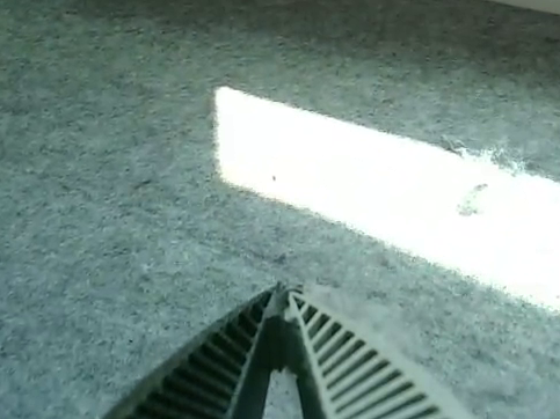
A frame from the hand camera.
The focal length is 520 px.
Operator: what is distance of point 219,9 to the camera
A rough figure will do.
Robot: Roughly 41 cm.
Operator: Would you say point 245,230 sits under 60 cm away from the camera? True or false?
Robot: True.
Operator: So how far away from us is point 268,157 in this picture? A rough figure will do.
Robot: Roughly 28 cm.
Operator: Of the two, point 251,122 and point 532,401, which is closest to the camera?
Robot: Point 532,401.
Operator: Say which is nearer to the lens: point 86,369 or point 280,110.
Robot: Point 86,369.
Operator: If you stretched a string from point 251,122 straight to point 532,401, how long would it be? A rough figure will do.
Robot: Roughly 20 cm.
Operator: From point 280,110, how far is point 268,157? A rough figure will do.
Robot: Roughly 4 cm.
